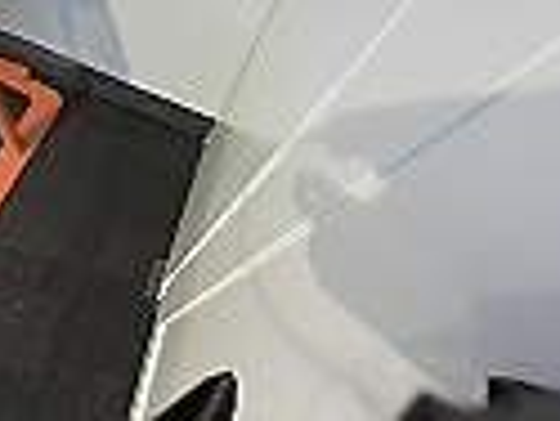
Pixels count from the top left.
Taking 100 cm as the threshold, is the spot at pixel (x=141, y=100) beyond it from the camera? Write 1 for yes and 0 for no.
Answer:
1
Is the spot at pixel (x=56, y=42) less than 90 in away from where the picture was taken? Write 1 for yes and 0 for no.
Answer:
1
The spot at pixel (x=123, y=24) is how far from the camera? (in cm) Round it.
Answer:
Approx. 101 cm
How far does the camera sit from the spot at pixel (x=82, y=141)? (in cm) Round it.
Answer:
Approx. 114 cm
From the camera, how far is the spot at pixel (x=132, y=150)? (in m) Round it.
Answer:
Approx. 1.20 m
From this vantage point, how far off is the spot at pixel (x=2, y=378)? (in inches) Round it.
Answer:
Approx. 34 in
